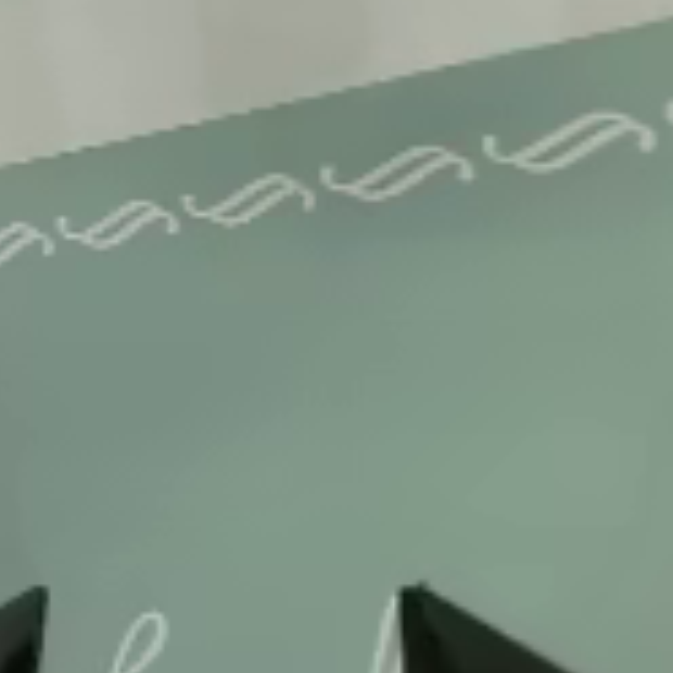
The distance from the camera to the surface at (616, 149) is 9.3 inches.
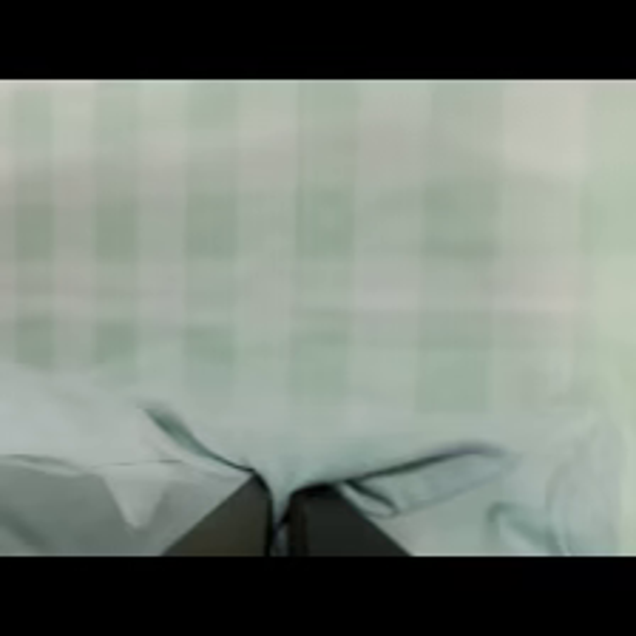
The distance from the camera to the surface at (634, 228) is 12.6 inches.
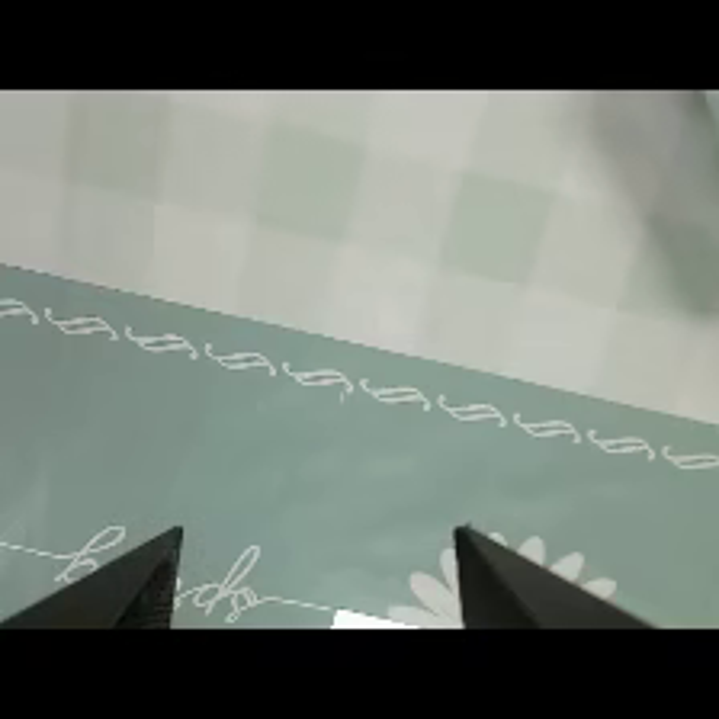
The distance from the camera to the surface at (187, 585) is 14.2 inches.
